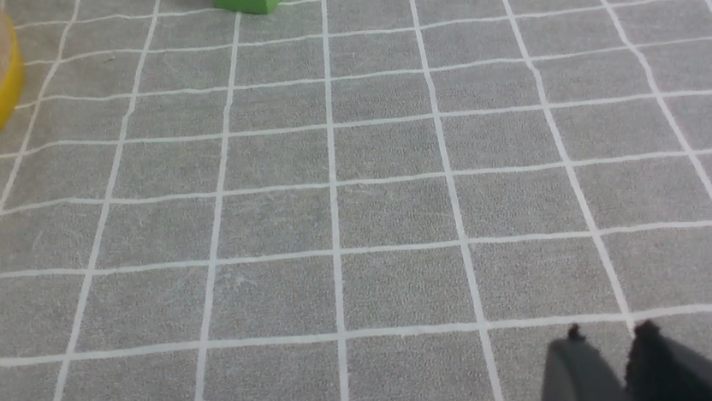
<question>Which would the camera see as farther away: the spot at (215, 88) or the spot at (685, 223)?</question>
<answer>spot at (215, 88)</answer>
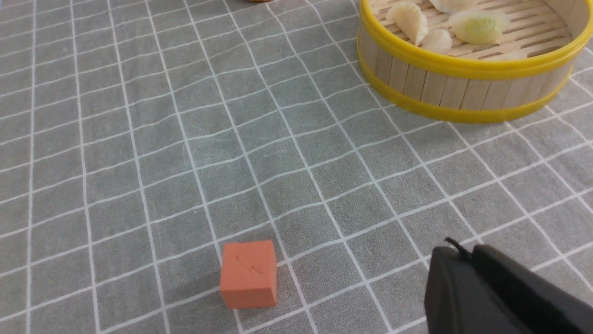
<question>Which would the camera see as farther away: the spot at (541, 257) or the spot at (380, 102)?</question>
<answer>spot at (380, 102)</answer>
